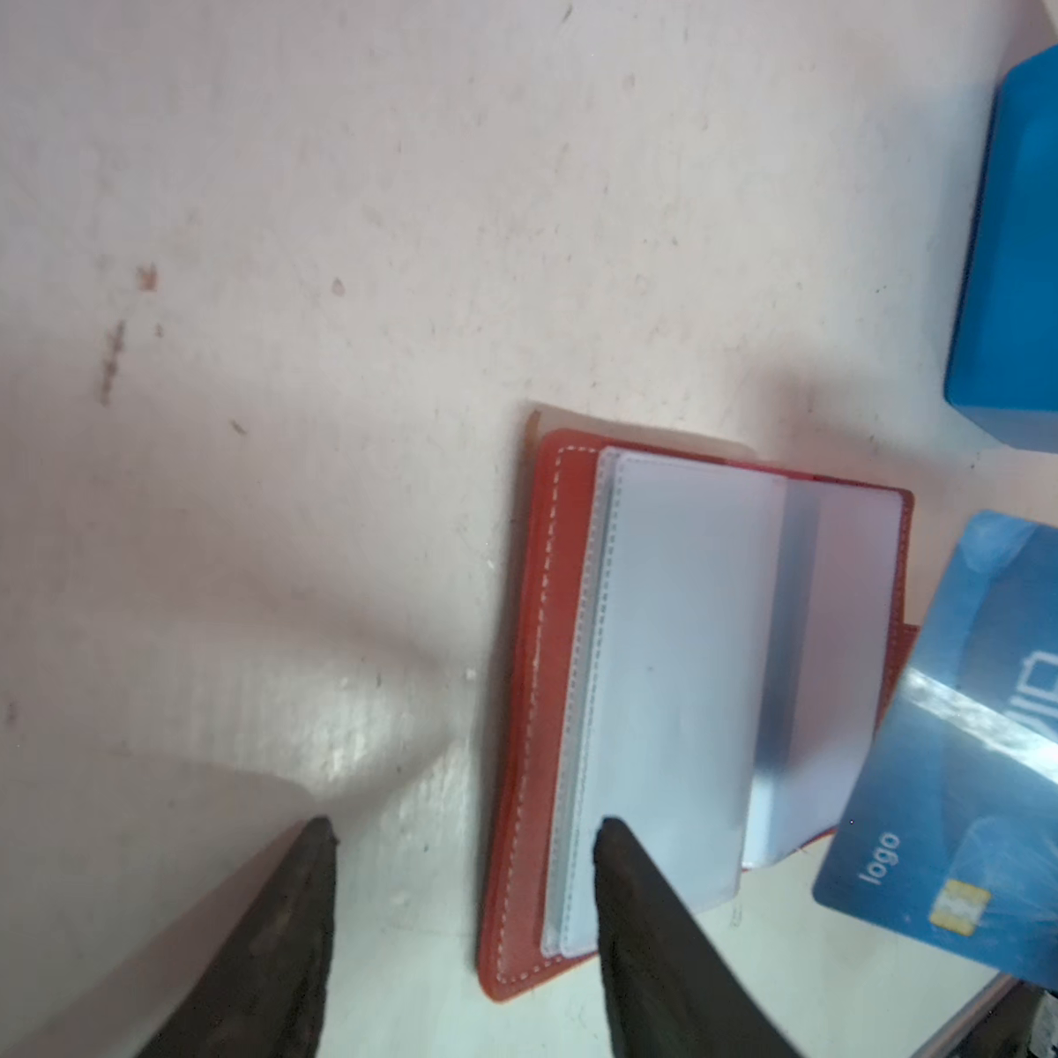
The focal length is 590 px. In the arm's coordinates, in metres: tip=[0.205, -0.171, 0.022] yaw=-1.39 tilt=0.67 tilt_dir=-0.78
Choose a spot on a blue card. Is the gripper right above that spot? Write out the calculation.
Blue card: pixel (986, 857)
Where the gripper would land: (414, 813)
Error right in the picture ≈ 0.105 m
Error up in the picture ≈ -0.017 m
Picture right, in the arm's axes = (cos(yaw), sin(yaw)) = (cos(-1.39), sin(-1.39)) = (0.180, -0.984)
Picture up, in the arm's axes = (-sin(yaw), cos(yaw)) = (0.984, 0.180)
Move = error right × picture right + error up × picture up = 0.105 × (0.180, -0.984) + (-0.017) × (0.984, 0.180) = (0.002, -0.106) m
Goal = tip + move = (0.205, -0.171) + (0.002, -0.106) = (0.207, -0.277) m
Distance to move = √(0.002² + (-0.106)²) = 0.106 m
Lined up (within 0.02 m)? 0.106 ≥ 0.02, so no
